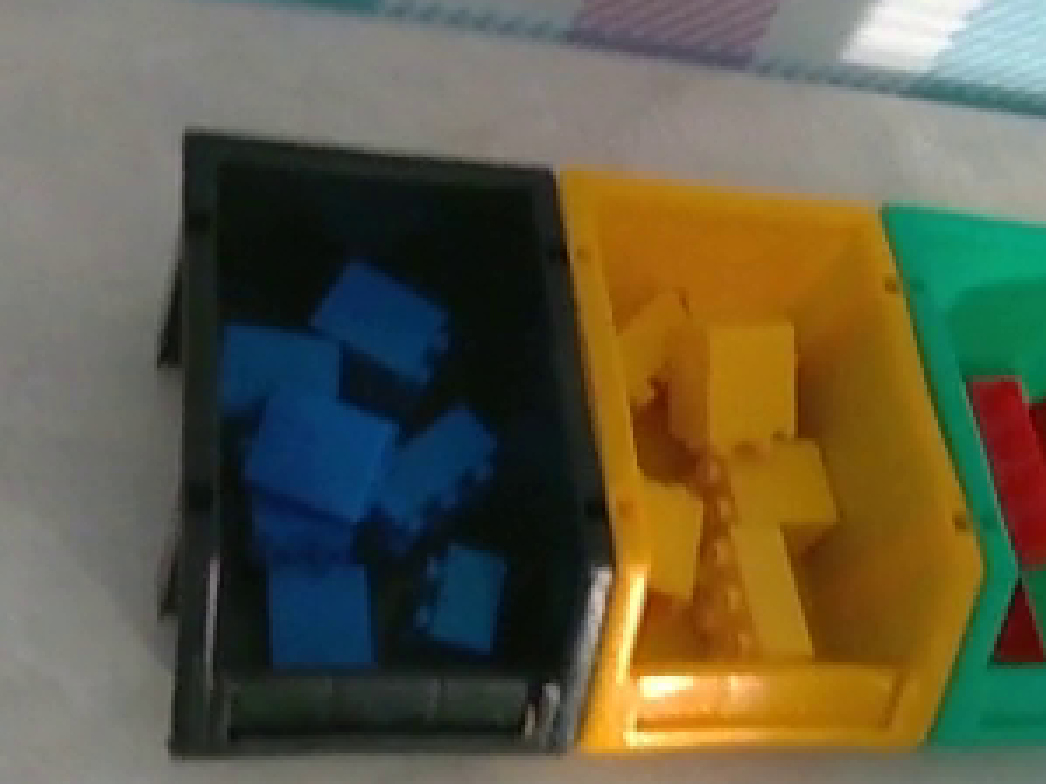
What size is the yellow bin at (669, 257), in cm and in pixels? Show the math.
Actual size ≈ 18.3 cm
Edges: (763, 193), (785, 742)
Size in pixels = √((785 − 763)² + (742 − 193)²) = 549 px
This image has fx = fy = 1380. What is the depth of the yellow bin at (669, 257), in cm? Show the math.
Depth = focal length × actual size ÷ size in pixels = 1380 × 18.3 ÷ 549 = 46.0 cm
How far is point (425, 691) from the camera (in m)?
0.396
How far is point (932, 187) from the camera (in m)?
0.608
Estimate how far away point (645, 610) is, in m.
0.448
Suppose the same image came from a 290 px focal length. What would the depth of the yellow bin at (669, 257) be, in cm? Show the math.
Depth = focal length × actual size ÷ size in pixels = 290 × 18.3 ÷ 549 = 9.7 cm
